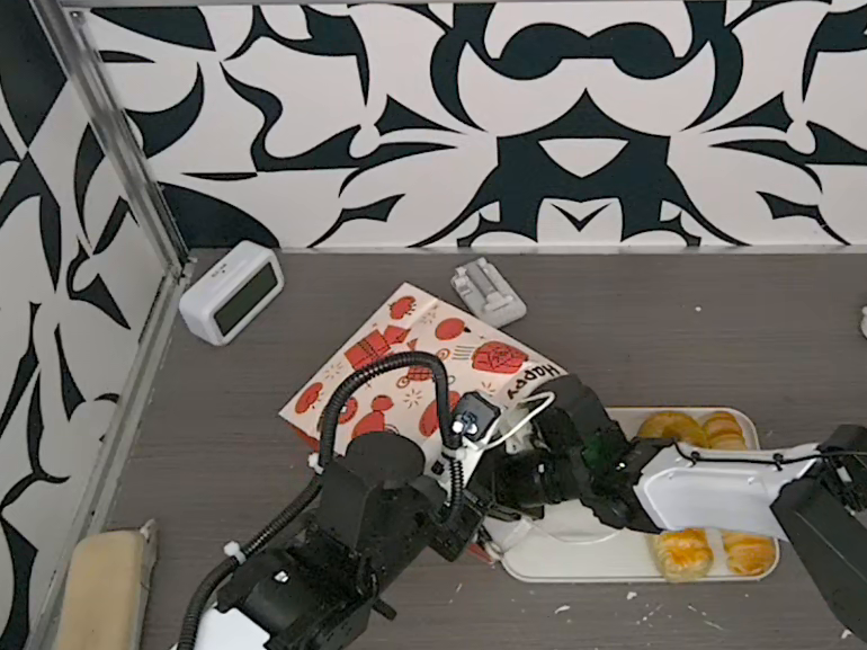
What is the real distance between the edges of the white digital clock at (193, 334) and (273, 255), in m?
0.143
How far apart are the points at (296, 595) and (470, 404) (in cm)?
19.2
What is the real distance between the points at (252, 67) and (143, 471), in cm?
51.0
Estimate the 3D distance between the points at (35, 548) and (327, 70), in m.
0.646
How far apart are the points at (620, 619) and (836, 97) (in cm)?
69.7
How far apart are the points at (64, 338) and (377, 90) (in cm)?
47.9
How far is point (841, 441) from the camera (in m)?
0.591
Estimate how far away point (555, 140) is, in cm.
114.1
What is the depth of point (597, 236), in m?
1.256
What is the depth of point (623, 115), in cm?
110.9
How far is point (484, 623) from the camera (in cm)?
89.1
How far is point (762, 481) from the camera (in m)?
0.610
